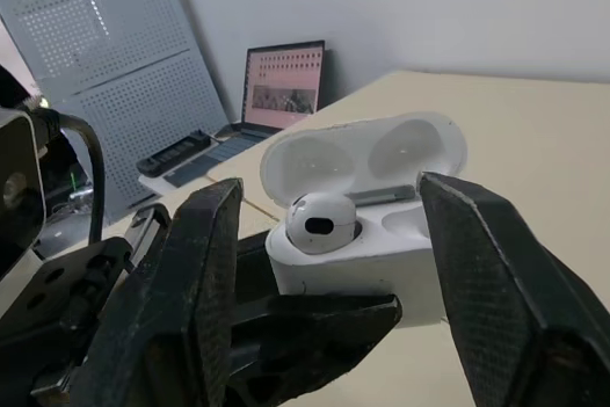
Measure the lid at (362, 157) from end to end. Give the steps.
Physical size ≈ 5.3 cm
Opposite edges: (261, 174), (464, 140)
Size in the image = √((464 - 261)² + (174 - 140)²) = 206 px
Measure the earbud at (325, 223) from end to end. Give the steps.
Physical size ≈ 1.7 cm
Opposite edges: (285, 223), (356, 223)
Size in the image = 356 - 285 = 71 px
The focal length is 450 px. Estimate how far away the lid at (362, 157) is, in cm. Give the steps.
Depth = focal length · physical size / size in the image = 450 · 5.3 / 206 = 11.6 cm
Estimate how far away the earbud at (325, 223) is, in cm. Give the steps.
Depth = focal length · physical size / size in the image = 450 · 1.7 / 71 = 10.8 cm
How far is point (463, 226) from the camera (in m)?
0.079
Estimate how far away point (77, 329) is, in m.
0.110
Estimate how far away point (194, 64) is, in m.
1.231
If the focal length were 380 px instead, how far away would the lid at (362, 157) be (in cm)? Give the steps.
Depth = focal length · physical size / size in the image = 380 · 5.3 / 206 = 9.8 cm
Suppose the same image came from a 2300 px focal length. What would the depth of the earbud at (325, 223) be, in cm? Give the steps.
Depth = focal length · physical size / size in the image = 2300 · 1.7 / 71 = 55.1 cm
